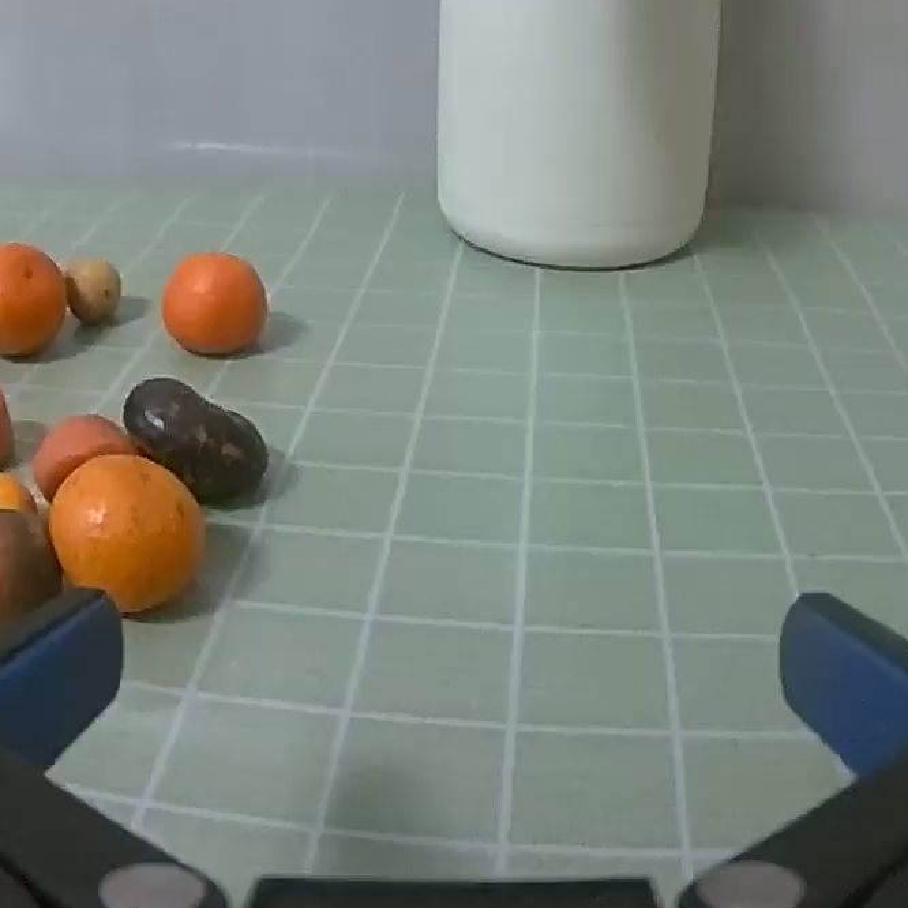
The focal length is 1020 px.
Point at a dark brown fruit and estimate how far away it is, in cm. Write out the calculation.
Location: (210, 446)
Edge pixels: (138, 385), (255, 487)
Size in the image = √((255 − 138)² + (487 − 385)²) = 155 px
True size ≈ 4.4 cm
Depth = focal length × true size / size in the image = 1020 × 4.4 / 155 = 29.0 cm
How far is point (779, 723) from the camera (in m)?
0.21
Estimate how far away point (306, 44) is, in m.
0.54
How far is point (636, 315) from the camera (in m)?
0.40
